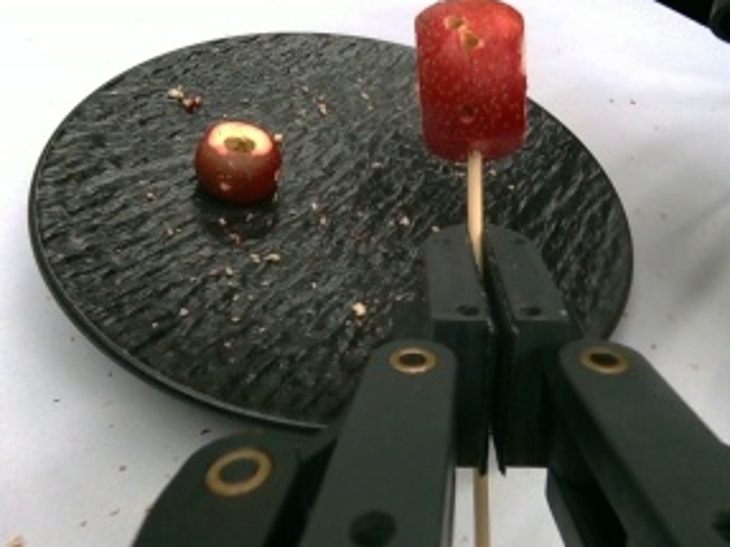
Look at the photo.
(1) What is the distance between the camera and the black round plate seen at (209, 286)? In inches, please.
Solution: 6.6 in
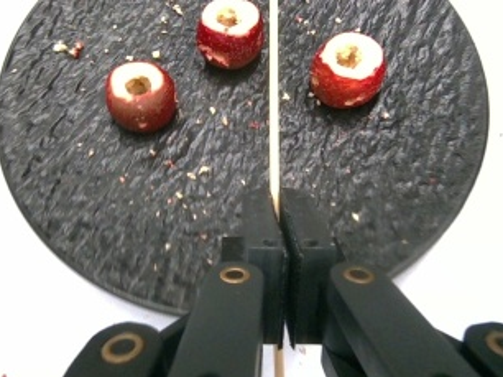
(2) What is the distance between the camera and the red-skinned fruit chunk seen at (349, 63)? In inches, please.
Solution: 5.9 in
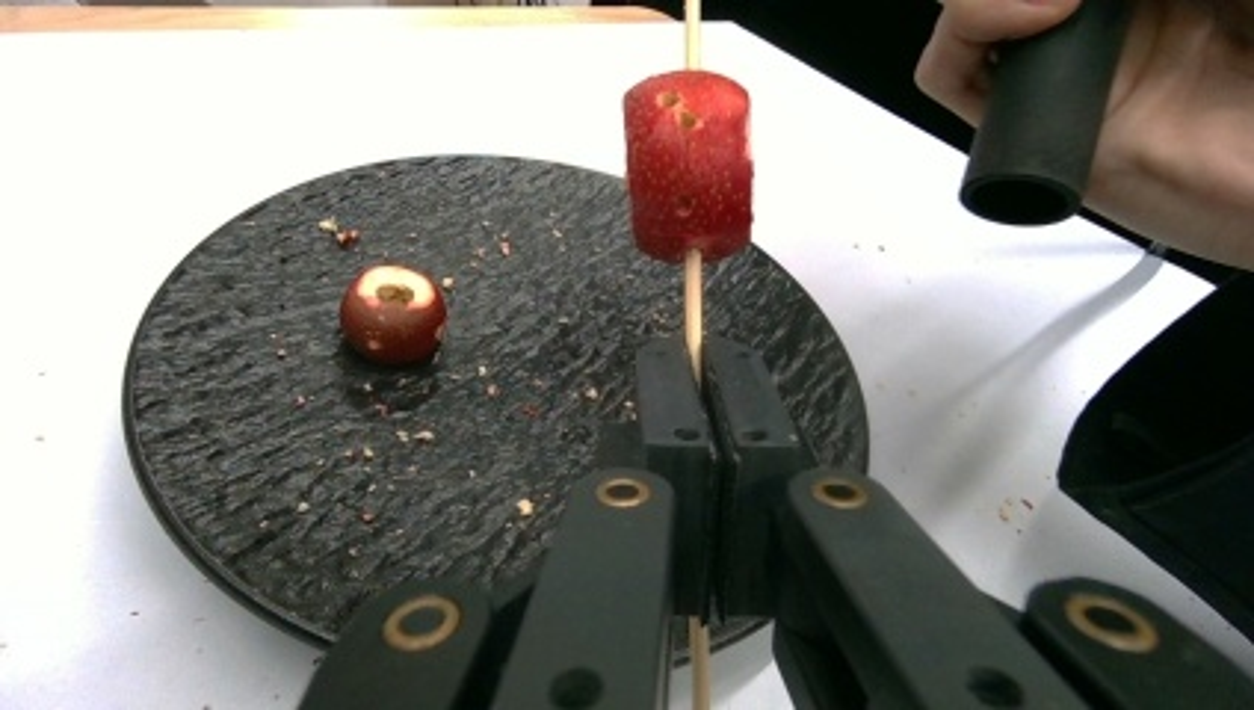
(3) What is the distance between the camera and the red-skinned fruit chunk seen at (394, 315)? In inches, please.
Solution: 7.2 in
